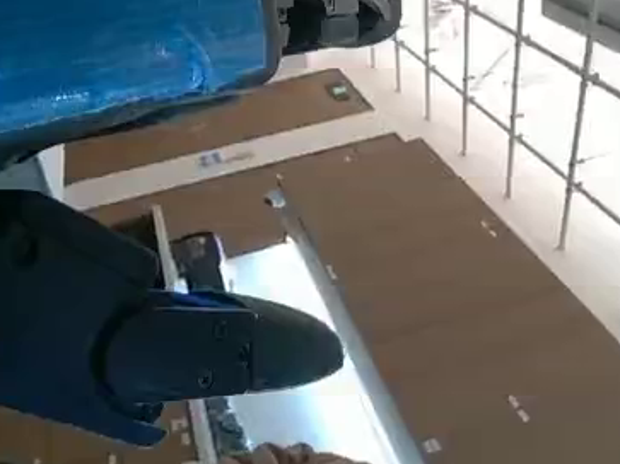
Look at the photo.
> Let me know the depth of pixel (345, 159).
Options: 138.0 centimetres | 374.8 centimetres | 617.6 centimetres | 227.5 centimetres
374.8 centimetres
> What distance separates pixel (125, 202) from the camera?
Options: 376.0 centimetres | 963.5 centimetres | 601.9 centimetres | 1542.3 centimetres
376.0 centimetres
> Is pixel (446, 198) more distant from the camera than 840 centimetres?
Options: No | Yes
No
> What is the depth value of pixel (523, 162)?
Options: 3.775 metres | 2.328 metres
3.775 metres
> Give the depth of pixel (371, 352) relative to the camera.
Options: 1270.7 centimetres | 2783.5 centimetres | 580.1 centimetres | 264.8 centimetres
264.8 centimetres
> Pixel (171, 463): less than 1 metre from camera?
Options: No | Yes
No
